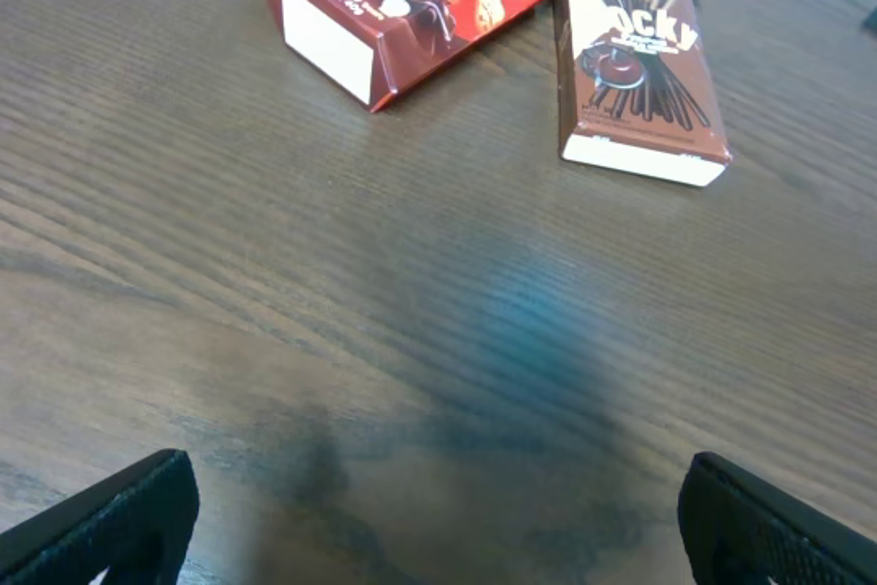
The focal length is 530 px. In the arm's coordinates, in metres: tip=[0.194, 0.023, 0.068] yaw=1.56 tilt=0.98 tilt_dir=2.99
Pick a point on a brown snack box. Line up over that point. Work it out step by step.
Brown snack box: pixel (643, 126)
Where the gripper would land: (377, 524)
Error right in the picture: about 0.106 m
Error up in the picture: about 0.165 m
Picture right, in the arm's axes = (cos(yaw), sin(yaw)) = (cos(1.56), sin(1.56)) = (0.011, 1.000)
Picture up, in the arm's axes = (-sin(yaw), cos(yaw)) = (-1.000, 0.011)
Move = error right * picture right + error up * picture up = 0.106 * (0.011, 1.000) + 0.165 * (-1.000, 0.011) = (-0.164, 0.108) m
Target = tip + move = (0.194, 0.023) + (-0.164, 0.108) = (0.030, 0.131) m
Length of the move = sqrt((-0.164)^2 + 0.108^2) = 0.196 m
Lined up to begin with (within 0.02 m)? 0.196 >= 0.02, so no
